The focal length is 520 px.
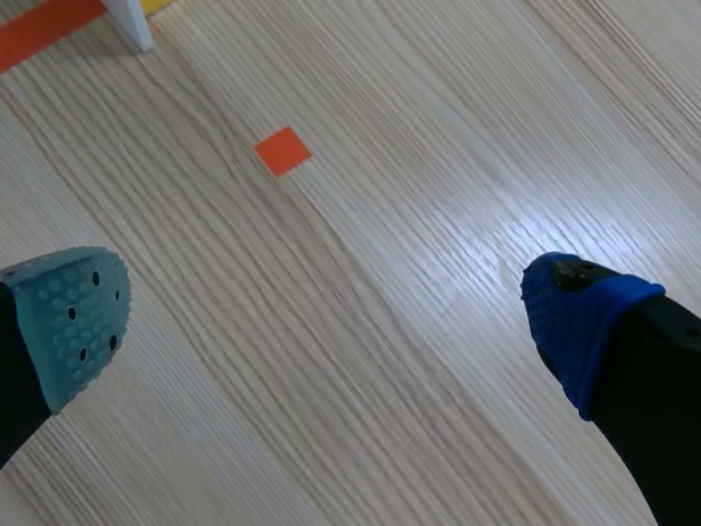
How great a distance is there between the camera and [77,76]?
0.798 ft

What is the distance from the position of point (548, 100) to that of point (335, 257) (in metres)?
0.139

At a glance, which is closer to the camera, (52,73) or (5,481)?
(5,481)

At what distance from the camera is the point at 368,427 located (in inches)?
9.04

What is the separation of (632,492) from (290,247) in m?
0.196

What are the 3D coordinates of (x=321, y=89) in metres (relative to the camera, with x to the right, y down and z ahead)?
(-0.014, -0.085, 0.254)

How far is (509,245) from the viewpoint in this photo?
0.249 m

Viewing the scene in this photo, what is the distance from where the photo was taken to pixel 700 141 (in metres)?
0.268

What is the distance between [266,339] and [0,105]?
0.160 meters

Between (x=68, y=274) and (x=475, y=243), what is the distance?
18.8 centimetres

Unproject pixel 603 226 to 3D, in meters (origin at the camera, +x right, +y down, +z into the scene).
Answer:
(0.128, -0.018, 0.255)

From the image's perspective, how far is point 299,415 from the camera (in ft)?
0.748

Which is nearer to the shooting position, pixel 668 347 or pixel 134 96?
pixel 668 347

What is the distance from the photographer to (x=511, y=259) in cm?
24.8

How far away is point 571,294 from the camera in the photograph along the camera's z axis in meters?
0.093

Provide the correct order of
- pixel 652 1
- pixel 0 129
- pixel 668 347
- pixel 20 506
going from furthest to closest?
pixel 652 1
pixel 0 129
pixel 20 506
pixel 668 347

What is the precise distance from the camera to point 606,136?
264mm

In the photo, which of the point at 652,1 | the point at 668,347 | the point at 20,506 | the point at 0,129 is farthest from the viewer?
the point at 652,1

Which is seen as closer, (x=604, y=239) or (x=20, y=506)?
(x=20, y=506)

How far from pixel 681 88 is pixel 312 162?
0.207 metres

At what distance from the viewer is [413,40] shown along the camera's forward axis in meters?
0.263

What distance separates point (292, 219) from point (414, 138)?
7.2 centimetres

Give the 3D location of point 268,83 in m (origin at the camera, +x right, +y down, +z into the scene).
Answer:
(-0.039, -0.087, 0.251)
